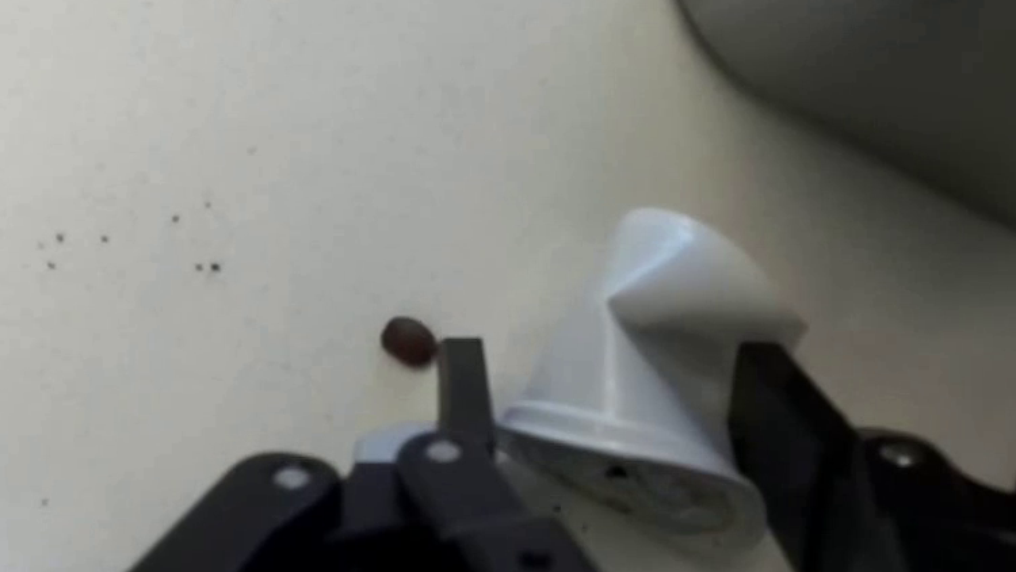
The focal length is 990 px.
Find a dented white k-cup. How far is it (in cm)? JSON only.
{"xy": [623, 355], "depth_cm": 15.4}
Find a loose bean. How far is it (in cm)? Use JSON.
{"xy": [408, 343], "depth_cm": 18.1}
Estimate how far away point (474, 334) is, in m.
0.185
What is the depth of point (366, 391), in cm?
18.2
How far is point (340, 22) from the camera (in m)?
0.180
